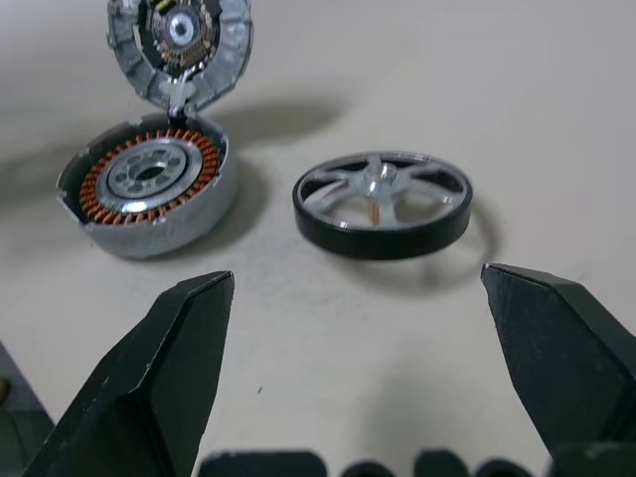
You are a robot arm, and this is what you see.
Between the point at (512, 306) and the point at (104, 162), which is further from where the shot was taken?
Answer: The point at (104, 162) is farther.
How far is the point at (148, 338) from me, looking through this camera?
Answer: Somewhere near 66 millimeters.
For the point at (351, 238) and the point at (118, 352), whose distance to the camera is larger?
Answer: I think the point at (351, 238).
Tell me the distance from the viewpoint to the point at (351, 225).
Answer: 157 millimeters from the camera.
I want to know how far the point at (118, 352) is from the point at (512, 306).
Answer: That's roughly 82 millimeters.
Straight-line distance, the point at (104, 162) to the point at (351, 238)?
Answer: They're about 157 millimeters apart.
